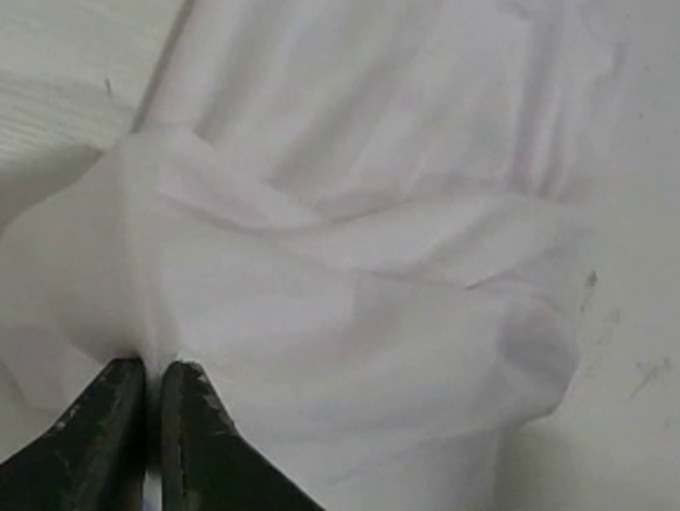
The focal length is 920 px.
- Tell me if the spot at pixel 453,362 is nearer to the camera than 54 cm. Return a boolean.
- True
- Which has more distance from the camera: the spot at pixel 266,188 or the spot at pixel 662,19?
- The spot at pixel 662,19.
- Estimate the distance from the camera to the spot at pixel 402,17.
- Roughly 37.8 cm.
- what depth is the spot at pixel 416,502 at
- Roughly 37.2 cm.
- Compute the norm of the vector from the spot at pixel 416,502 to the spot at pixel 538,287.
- Roughly 11.4 cm.
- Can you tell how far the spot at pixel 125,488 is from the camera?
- Roughly 11.7 cm.
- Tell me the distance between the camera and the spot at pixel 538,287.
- Roughly 42.4 cm.
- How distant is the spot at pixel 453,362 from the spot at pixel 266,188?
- Roughly 11.3 cm.
